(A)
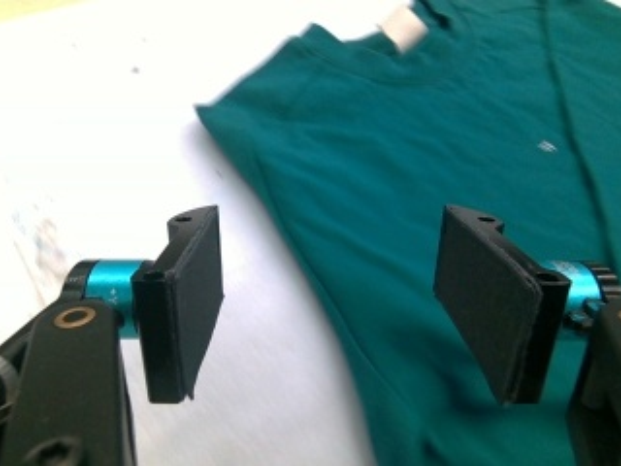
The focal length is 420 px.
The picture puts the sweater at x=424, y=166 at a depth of 0.221 metres.
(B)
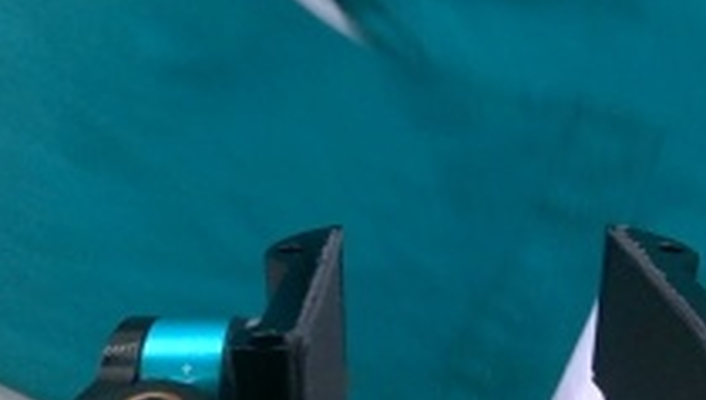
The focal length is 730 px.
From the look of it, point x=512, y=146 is 0.166 metres from the camera.
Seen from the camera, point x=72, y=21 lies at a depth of 0.186 metres.
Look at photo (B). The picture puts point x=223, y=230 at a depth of 0.156 metres.
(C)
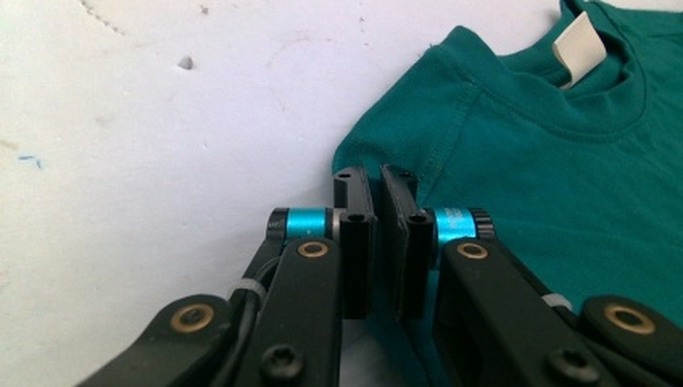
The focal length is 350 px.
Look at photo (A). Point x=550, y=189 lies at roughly 0.223 metres from the camera.
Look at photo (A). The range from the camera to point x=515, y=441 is 0.154 metres.
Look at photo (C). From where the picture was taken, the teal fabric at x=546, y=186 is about 0.133 metres away.
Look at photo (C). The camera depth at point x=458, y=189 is 0.117 metres.
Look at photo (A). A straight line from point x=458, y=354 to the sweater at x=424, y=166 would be 0.098 metres long.
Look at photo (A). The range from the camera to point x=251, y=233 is 0.194 metres.
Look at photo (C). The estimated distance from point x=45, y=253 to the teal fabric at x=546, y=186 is 0.162 metres.
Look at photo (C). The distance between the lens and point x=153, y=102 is 0.119 metres.
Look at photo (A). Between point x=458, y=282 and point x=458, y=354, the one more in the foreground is point x=458, y=282.
